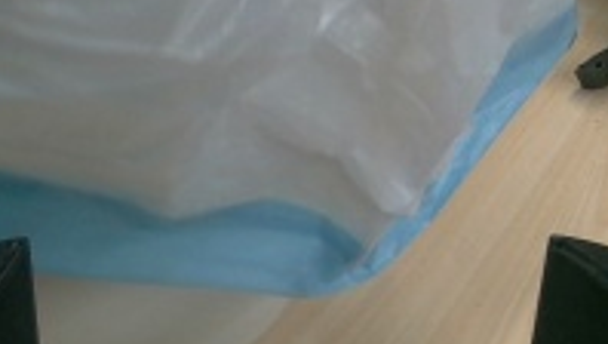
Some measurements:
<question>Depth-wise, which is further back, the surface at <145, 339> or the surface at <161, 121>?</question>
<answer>surface at <145, 339></answer>
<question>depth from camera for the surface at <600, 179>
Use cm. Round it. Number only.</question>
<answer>37</answer>
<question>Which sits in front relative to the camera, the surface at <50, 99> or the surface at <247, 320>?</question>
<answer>surface at <50, 99></answer>
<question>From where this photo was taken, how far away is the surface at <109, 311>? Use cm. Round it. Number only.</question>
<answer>19</answer>
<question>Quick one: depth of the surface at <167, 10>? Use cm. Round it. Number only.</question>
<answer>9</answer>
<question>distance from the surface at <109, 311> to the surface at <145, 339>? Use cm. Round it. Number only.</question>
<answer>3</answer>
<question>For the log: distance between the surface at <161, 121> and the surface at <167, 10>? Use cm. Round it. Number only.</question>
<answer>2</answer>
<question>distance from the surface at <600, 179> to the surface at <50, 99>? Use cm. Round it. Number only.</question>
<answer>33</answer>
